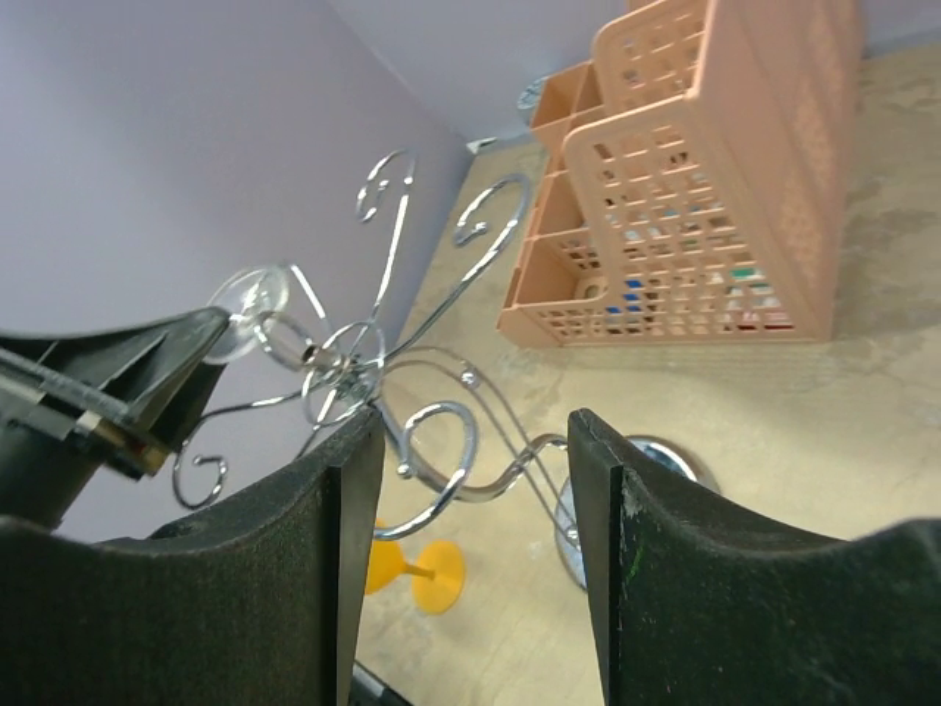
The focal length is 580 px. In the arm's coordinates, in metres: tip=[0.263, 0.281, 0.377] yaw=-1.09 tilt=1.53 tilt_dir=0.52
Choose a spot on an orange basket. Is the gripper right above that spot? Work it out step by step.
Orange basket: pixel (687, 224)
Where the gripper would land: (826, 628)
Gap right in the picture ≈ 0.028 m (measured in the arm's xy plane; from this camera angle, the point appears left of the landing spot)
Gap up in the picture ≈ 0.210 m
Picture right, in the arm's axes = (cos(yaw), sin(yaw)) = (cos(-1.09), sin(-1.09)) = (0.462, -0.887)
Picture up, in the arm's axes = (-sin(yaw), cos(yaw)) = (0.887, 0.462)
Move = gap right · picture right + gap up · picture up = 0.028 · (0.462, -0.887) + 0.210 · (0.887, 0.462) = (0.199, 0.072) m
Goal = tip + move = (0.263, 0.281) + (0.199, 0.072) = (0.462, 0.353) m
Length of the move = √(0.199² + 0.072²) = 0.212 m
Lined up (within 0.02 m)? 0.212 ≥ 0.02, so no
